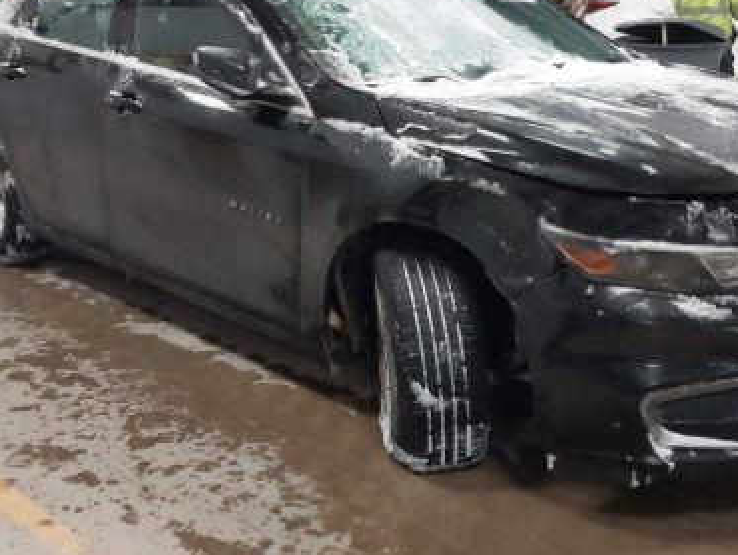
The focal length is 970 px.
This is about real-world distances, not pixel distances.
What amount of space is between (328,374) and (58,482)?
911 millimetres

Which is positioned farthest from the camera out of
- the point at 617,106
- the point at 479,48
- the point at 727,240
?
the point at 479,48

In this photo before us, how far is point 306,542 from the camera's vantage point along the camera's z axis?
241 cm

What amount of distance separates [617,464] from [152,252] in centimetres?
182

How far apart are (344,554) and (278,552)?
0.16 metres

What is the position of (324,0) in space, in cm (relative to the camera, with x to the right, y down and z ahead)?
(-14, -87, 303)

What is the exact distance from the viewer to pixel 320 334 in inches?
112

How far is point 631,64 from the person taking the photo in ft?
10.7

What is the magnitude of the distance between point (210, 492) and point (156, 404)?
0.60m

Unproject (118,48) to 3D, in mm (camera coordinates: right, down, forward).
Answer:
(-890, -814, 3449)

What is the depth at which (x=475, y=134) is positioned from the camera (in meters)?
2.41

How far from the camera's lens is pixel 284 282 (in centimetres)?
290

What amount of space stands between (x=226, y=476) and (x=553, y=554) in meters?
0.92

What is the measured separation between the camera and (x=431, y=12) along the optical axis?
3166mm

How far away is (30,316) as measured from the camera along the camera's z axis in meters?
3.90

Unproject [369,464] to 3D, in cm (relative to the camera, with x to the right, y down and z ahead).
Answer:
(0, 52, 277)

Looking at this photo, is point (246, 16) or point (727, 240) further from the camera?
point (246, 16)

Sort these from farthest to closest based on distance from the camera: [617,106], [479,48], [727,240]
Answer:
[479,48]
[617,106]
[727,240]

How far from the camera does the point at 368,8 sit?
120 inches

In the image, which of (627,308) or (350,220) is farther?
(350,220)

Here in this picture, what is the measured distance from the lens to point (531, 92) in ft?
8.86

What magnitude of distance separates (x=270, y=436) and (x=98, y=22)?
1.70m

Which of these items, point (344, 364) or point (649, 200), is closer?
point (649, 200)
